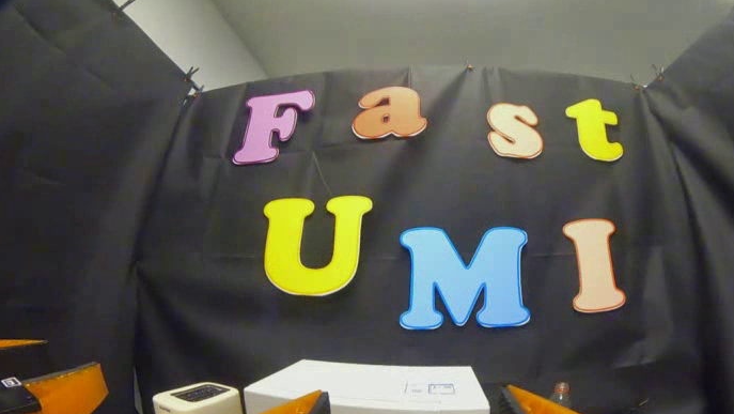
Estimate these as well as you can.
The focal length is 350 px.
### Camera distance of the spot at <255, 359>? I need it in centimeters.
Close to 84.0 centimeters.

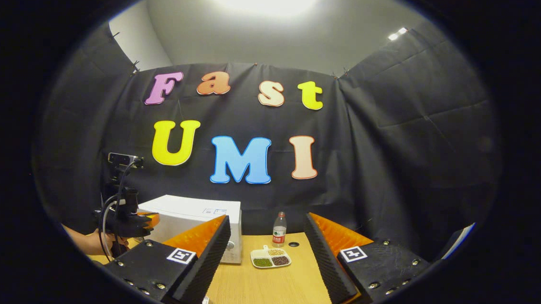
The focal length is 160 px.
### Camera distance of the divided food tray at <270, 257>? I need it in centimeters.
Close to 48.8 centimeters.

